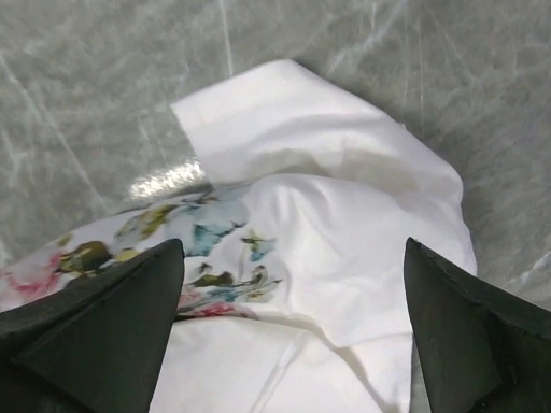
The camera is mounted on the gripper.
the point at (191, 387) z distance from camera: 0.350 metres.
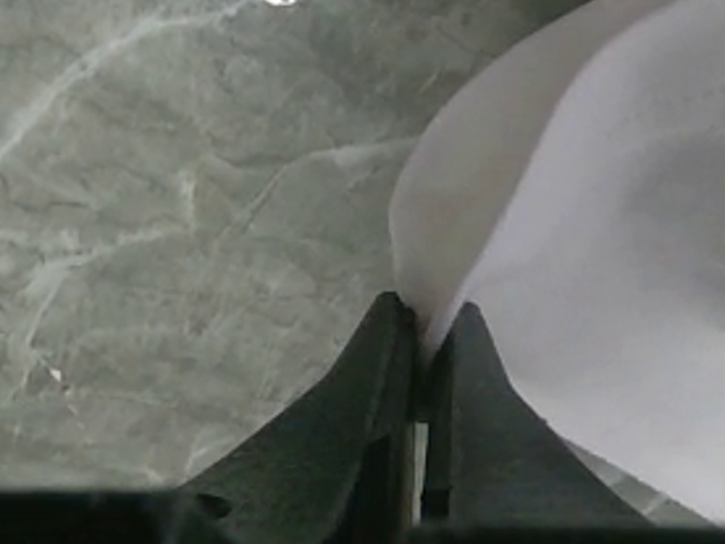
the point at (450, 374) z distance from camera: 0.112 metres.
